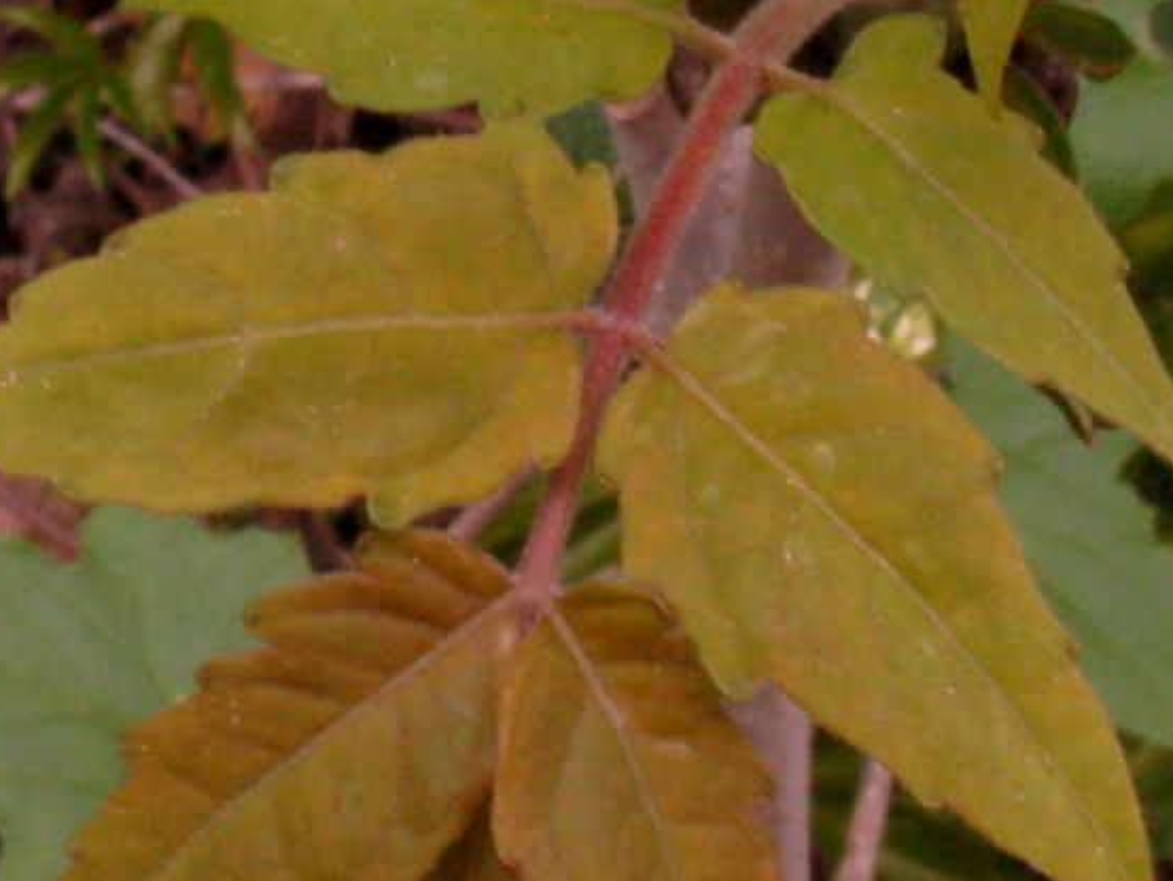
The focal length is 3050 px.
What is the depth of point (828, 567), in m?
0.242
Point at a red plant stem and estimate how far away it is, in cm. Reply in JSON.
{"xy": [679, 202], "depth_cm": 26.6}
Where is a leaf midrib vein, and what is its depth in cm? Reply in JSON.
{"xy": [894, 576], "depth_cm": 24.1}
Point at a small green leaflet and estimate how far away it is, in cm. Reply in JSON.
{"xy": [295, 338], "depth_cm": 24.7}
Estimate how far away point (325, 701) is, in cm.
24.7
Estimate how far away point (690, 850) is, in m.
0.242
